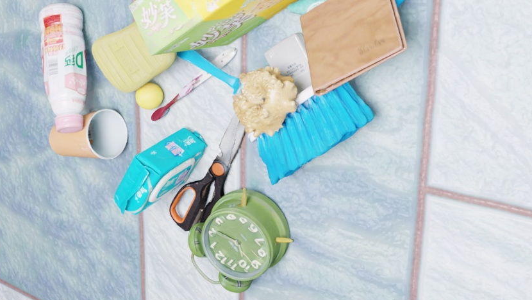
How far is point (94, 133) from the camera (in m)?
0.909
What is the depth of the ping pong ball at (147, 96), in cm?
87.0
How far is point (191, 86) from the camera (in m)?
0.830
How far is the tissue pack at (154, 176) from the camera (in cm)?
82.2
